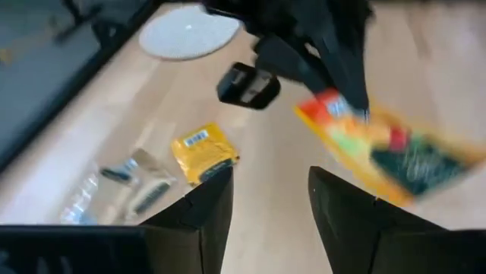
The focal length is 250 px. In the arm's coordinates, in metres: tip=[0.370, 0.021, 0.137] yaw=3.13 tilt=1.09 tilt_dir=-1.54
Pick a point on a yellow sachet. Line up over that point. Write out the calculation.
Yellow sachet: at (203, 154)
Where the gripper would land: (271, 269)
Offset right in the image ≈ -0.072 m
Offset up in the image ≈ 0.124 m
Image right, in the arm's axes = (cos(yaw), sin(yaw)) = (cos(3.13), sin(3.13)) = (-1.000, 0.012)
Image up, in the arm's axes = (-sin(yaw), cos(yaw)) = (-0.012, -1.000)
Move = offset right × image right + offset up × image up = -0.072 × (-1.000, 0.012) + 0.124 × (-0.012, -1.000) = (0.071, -0.125) m
Target = tip + move = (0.370, 0.021) + (0.071, -0.125) = (0.441, -0.104) m
Length of the move = √(0.071² + (-0.125)²) = 0.144 m
Already lined up (within 0.02 m)? 0.144 ≥ 0.02, so no
